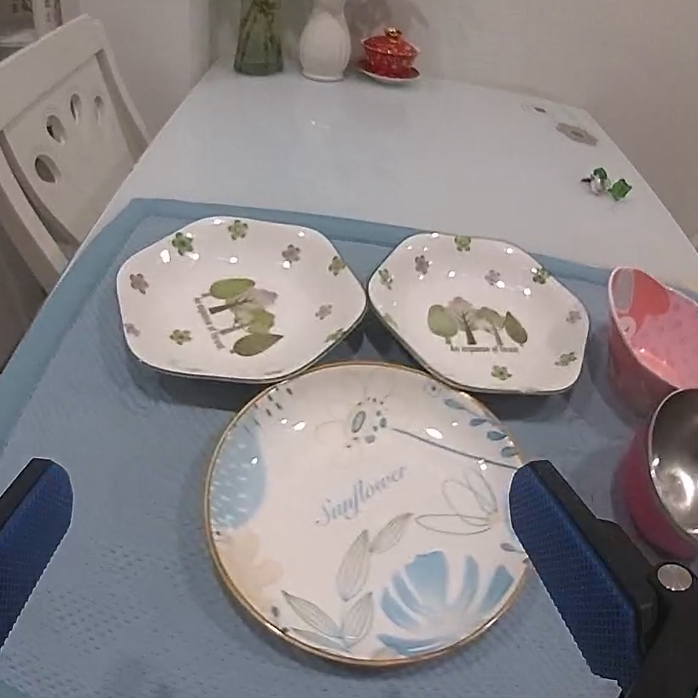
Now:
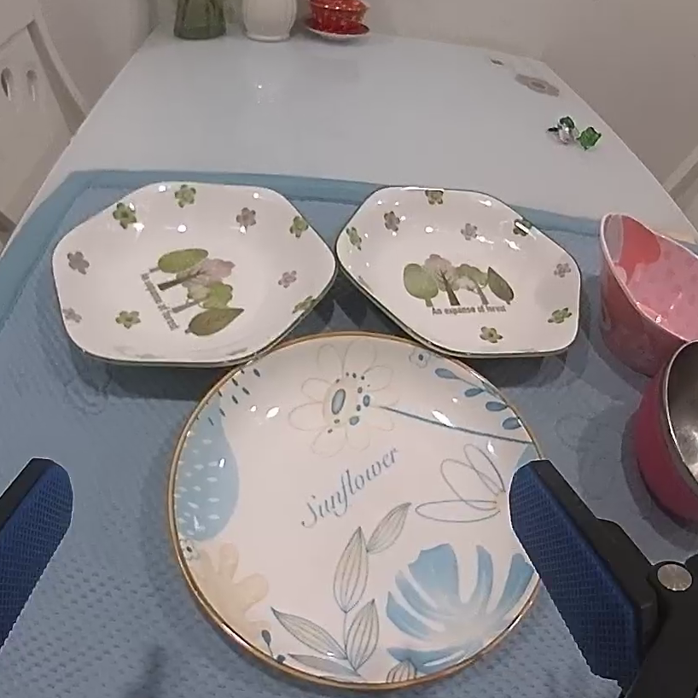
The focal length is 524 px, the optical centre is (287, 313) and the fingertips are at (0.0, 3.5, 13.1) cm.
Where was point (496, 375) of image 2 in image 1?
[501, 408]
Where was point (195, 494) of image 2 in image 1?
[227, 489]
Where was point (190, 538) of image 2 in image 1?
[220, 524]
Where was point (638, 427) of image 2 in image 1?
[627, 466]
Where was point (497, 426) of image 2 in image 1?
[496, 453]
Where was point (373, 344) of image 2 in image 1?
[393, 374]
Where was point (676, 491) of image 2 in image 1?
[658, 527]
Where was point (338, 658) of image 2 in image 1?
[334, 637]
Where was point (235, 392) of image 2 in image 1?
[269, 406]
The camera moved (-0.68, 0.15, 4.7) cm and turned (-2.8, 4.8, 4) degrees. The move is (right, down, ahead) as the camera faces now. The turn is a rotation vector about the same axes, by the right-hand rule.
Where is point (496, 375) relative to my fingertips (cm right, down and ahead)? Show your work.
Same point in image 1: (501, 408)
Lens distortion: too large to triangulate
Estimated depth ≈ 32.4 cm
Right of the camera ≈ 13.8 cm
Down from the camera ≈ 4.1 cm
Offset = (right, down, depth) - fingertips = (13.8, 4.1, 32.4) - (0.0, 3.5, 13.1) = (13.8, 0.6, 19.3) cm
Between the fingers? no
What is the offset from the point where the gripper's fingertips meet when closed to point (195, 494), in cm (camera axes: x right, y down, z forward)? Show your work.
Same point in image 1: (227, 489)
Lens distortion: small
Without the rotation = (227, 489) rotated by (2.8, -4.8, -4) degrees = (195, 468)
Disparity in y = 468 - 494 = -26 px
Pixels from centre = 468 - 313 = 155 px
Depth = (focal length · move down - pixels from centre · move ahead) / disparity = (524 · 0.15 - 155 · 4.7) / (-26) = (78.6 - 728.5) / (-26) = -649.9 / (-26) = 25.0 cm
Right of the camera ≈ -4.7 cm
Down from the camera ≈ 9.1 cm
Offset = (right, down, depth) - fingertips = (-4.7, 9.1, 25.0) - (0.0, 3.5, 13.1) = (-4.7, 5.6, 11.9) cm
Between the fingers? no
